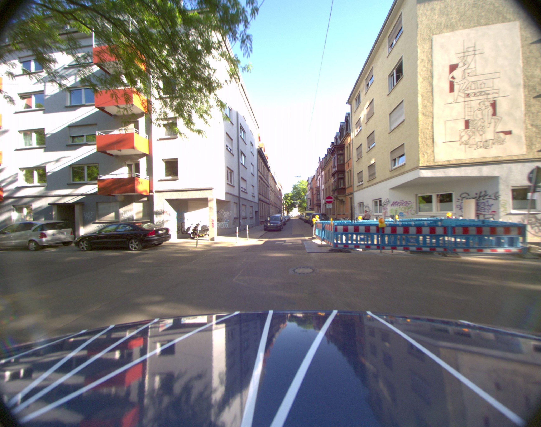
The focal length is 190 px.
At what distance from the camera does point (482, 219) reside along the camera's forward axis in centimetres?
1007

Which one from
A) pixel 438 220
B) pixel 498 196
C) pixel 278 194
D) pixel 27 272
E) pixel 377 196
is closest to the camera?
pixel 27 272

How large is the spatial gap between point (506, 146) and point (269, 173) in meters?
34.2

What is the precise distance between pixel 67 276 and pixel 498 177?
18.8 meters

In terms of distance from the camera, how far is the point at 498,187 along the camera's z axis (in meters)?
9.60

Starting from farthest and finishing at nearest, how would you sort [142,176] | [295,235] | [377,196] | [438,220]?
[295,235] → [377,196] → [142,176] → [438,220]

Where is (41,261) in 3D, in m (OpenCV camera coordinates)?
(-10.20, 2.04, 8.43)

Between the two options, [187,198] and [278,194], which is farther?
[278,194]

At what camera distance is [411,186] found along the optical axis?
37.5ft

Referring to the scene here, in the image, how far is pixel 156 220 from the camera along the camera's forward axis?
44.0 ft

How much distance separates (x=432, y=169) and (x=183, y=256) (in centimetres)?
1342

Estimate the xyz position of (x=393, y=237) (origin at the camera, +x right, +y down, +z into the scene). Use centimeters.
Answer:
(439, 80, 686)

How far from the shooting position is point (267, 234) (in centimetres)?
1781

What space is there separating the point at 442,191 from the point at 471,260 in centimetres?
688

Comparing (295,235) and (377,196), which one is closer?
(377,196)

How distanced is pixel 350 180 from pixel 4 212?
3139cm

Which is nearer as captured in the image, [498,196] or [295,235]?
[498,196]

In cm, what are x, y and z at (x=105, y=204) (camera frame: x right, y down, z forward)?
(-1166, -81, 1330)

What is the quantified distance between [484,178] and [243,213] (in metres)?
17.2

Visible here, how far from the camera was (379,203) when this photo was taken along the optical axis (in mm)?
15681

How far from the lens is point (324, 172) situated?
142 feet

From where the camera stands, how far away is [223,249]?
1025cm

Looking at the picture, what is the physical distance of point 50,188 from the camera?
538 inches
